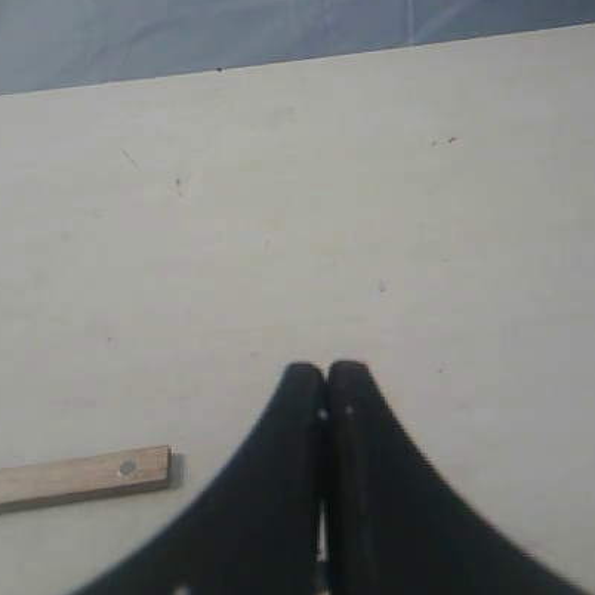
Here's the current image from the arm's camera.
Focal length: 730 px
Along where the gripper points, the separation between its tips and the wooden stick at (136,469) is 7 in.
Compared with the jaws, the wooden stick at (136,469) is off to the left.
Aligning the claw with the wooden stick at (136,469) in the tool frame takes 3 in left and 6 in down.
